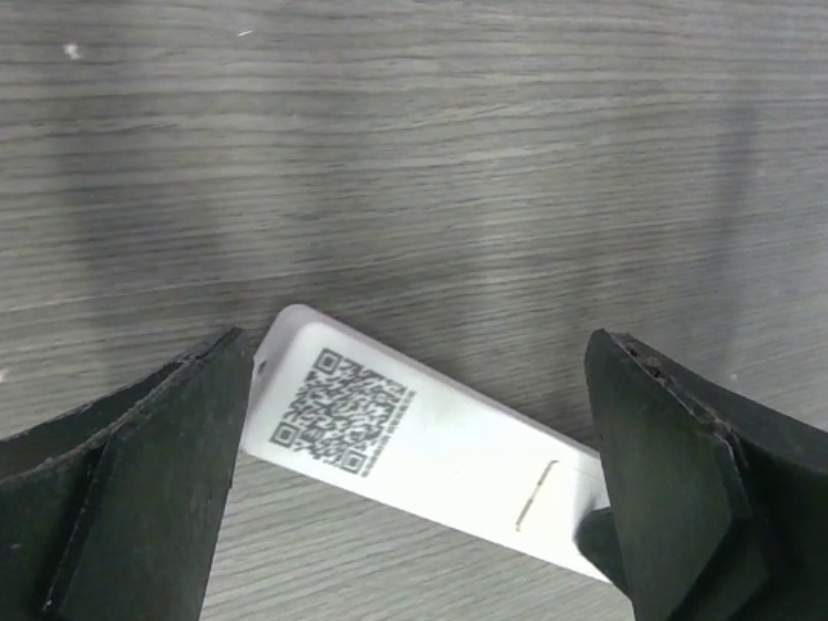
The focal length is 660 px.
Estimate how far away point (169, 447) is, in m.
0.099
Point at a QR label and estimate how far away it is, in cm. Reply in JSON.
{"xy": [345, 412], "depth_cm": 16.0}
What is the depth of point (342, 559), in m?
0.192
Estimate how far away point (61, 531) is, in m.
0.070
